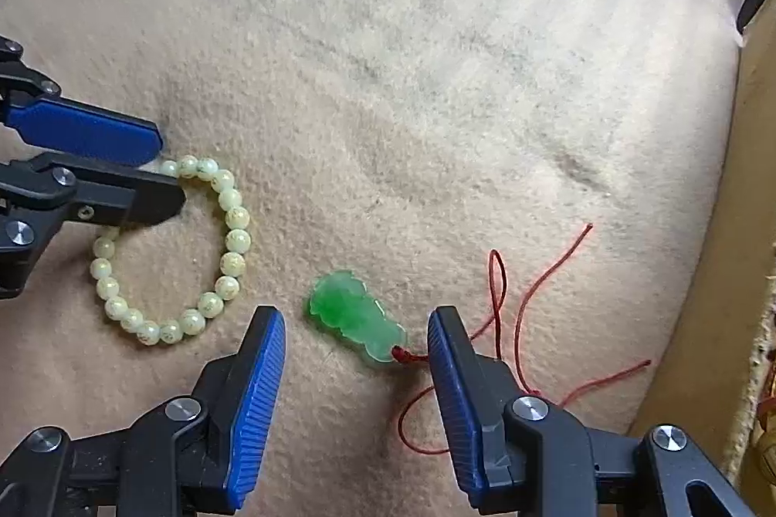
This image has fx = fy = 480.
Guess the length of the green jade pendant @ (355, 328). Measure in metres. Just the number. 0.030
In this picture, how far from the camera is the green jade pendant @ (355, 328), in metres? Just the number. 0.132
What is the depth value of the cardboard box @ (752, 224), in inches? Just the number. 3.8
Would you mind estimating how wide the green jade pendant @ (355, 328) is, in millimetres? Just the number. 15
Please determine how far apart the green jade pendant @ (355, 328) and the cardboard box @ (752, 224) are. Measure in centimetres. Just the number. 11.9
